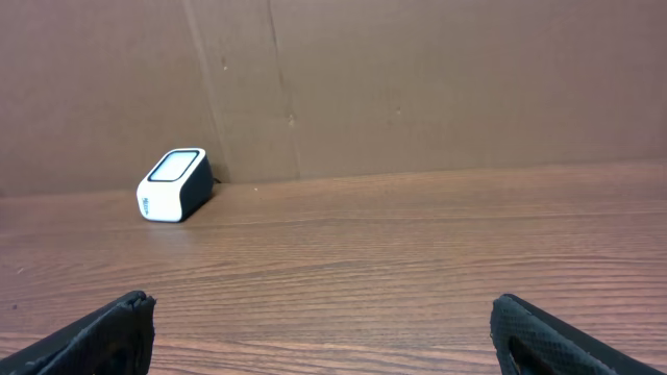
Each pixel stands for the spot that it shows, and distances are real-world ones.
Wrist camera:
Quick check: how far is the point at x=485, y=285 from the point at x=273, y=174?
I'd say 43.9 cm.
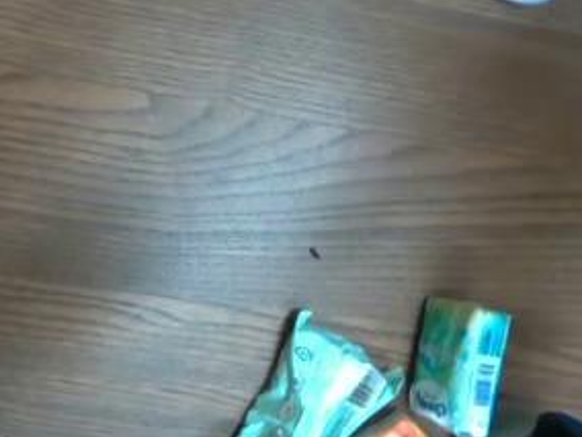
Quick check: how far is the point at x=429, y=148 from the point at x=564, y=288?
I'd say 13.5 cm.
